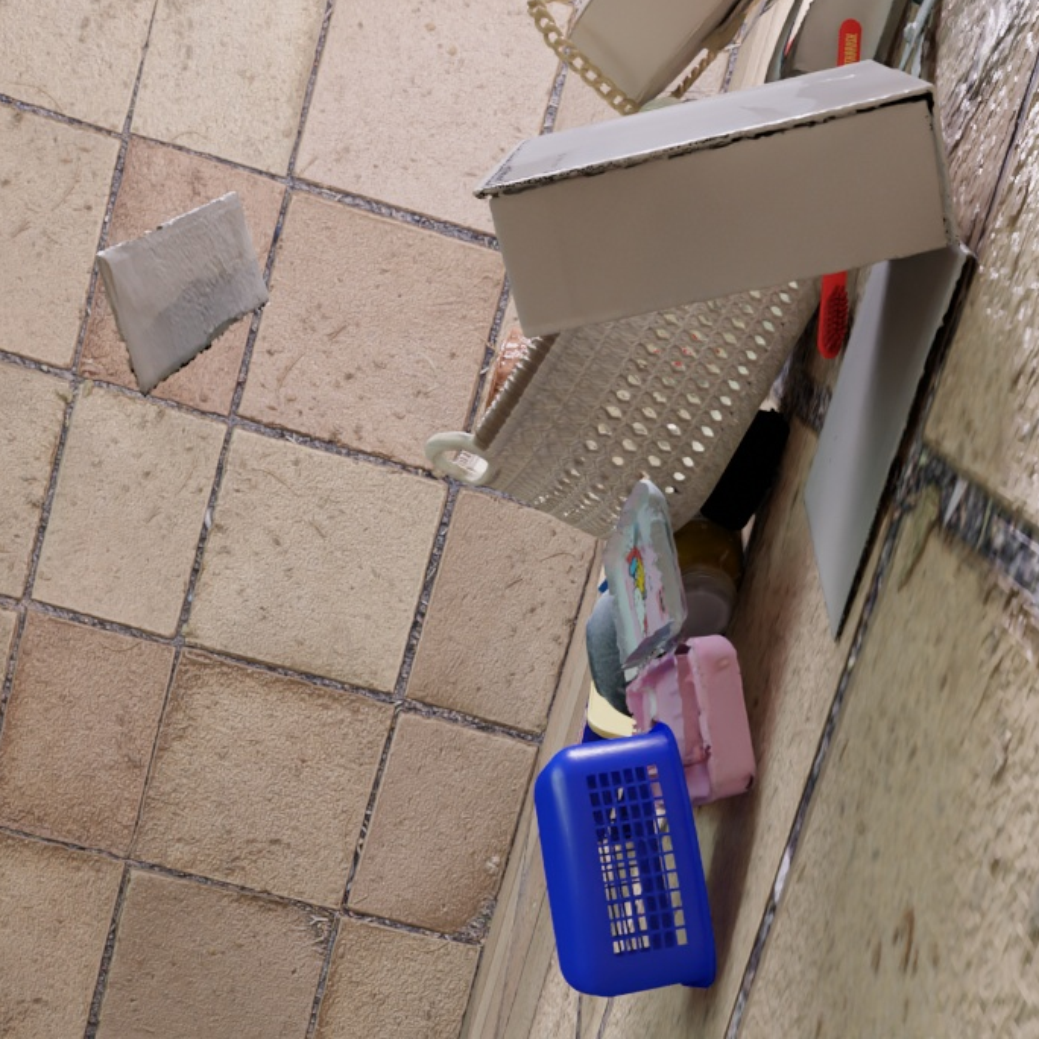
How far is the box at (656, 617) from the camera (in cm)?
71.1
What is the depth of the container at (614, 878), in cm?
62.3
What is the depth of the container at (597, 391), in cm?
80.2
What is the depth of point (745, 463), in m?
0.78
